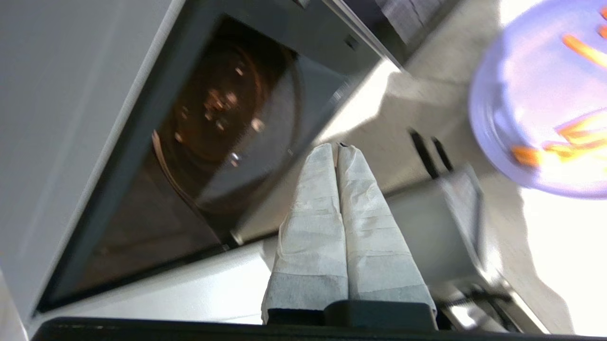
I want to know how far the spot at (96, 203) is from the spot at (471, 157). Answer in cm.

36.1 centimeters

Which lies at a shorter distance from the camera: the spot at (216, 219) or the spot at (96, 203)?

the spot at (96, 203)

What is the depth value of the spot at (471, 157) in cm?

34.1 centimeters

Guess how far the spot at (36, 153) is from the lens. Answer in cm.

24.4 centimeters

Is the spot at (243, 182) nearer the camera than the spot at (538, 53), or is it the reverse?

the spot at (538, 53)

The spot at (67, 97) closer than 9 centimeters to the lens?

no

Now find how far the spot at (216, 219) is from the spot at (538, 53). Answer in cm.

45.4 centimeters

